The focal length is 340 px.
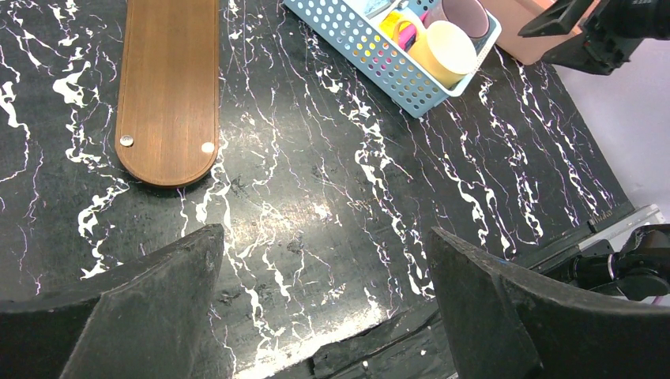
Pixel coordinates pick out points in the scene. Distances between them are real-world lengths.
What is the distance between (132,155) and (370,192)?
0.28m

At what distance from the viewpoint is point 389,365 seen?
1.293 ft

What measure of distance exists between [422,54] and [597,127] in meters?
0.53

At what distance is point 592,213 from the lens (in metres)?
0.60

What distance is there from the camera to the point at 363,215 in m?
0.44

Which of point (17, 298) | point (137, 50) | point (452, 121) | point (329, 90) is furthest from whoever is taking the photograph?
point (452, 121)

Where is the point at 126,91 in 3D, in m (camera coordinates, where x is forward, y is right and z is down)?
(0.359, -0.214, -0.107)

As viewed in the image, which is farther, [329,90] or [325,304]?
[329,90]

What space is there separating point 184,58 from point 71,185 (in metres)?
0.18

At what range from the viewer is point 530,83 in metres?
0.66

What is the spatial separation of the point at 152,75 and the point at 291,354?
0.34 meters

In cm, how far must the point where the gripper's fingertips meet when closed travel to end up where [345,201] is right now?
29.0

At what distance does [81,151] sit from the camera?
34.9cm

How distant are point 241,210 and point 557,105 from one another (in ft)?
2.13

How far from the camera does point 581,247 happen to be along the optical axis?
56.6cm

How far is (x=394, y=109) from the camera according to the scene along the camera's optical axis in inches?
20.35

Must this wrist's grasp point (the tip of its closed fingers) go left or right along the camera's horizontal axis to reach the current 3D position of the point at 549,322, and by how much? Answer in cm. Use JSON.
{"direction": "right", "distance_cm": 4.7}

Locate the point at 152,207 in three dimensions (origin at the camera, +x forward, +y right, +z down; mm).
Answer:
(357, -185, 15)

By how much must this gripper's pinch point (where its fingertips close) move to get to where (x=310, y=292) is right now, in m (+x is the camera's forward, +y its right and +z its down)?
(0.237, -0.018, 0.095)

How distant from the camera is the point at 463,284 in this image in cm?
11.0

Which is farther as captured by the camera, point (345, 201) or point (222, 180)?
point (345, 201)

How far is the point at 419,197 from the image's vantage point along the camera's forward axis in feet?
1.58

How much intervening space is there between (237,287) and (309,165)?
171mm

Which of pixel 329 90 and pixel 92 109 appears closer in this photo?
pixel 92 109

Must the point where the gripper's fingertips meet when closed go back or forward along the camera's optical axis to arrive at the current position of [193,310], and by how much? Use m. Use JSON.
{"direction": "back", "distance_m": 0.032}

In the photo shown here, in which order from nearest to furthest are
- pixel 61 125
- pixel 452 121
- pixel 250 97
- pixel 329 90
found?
1. pixel 61 125
2. pixel 250 97
3. pixel 329 90
4. pixel 452 121

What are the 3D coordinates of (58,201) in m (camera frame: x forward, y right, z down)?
(0.329, -0.263, 0.009)
